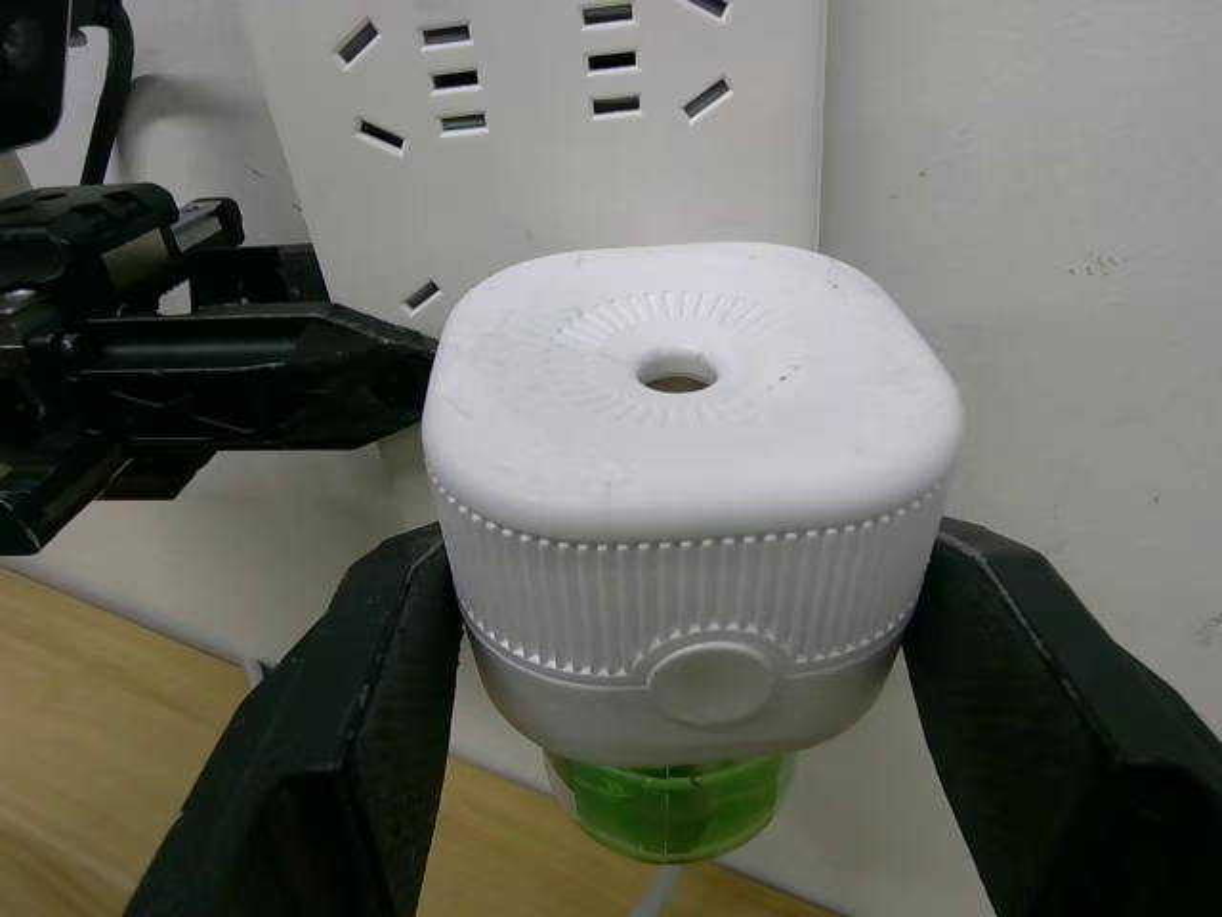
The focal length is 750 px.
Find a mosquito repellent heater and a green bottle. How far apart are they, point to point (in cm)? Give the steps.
Mosquito repellent heater: pixel (684, 476), depth ≈ 6.8 cm
Green bottle: pixel (667, 805), depth ≈ 10.1 cm
Gap in the image plane ≈ 4.5 cm
Depth gap = 10.1 - 6.8 = 3.3 cm
Straight-line distance = √(gap in the image plane² + depth gap²) = √(4.5² + 3.3²) = 5.6 cm
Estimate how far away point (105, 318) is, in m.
0.138
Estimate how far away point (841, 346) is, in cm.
8.6
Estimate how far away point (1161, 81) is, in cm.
12.4
